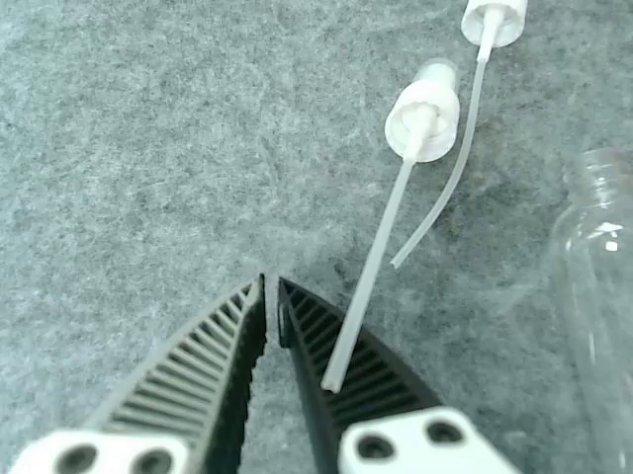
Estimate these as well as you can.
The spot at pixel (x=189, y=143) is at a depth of 15.9 cm.
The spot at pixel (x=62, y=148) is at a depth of 15.9 cm.
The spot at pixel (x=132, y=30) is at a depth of 17.2 cm.
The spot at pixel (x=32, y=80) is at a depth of 16.7 cm.
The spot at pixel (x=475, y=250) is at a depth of 14.8 cm.
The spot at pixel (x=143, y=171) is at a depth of 15.7 cm.
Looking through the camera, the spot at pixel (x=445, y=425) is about 7.8 cm away.
